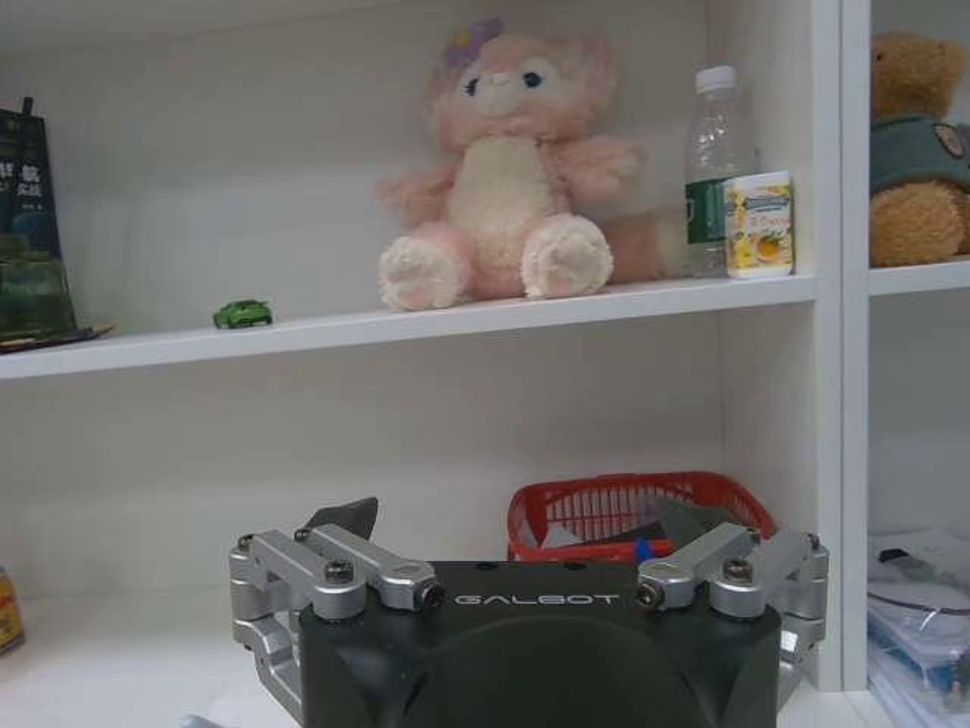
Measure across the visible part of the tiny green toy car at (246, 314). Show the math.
Physical size ≈ 5.6 cm
Opposite edges: (214, 314), (272, 314)
Size in the image = 272 - 214 = 58 px
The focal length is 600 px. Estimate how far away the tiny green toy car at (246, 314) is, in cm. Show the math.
Distance from the camera = focal length × physical size / size in the image = 600 × 5.6 / 58 = 57.9 cm
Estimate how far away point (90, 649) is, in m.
0.663
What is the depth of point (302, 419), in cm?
73.0
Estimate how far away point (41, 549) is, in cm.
78.9
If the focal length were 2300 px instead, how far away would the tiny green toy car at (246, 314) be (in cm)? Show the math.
Distance from the camera = focal length × physical size / size in the image = 2300 × 5.6 / 58 = 222.1 cm
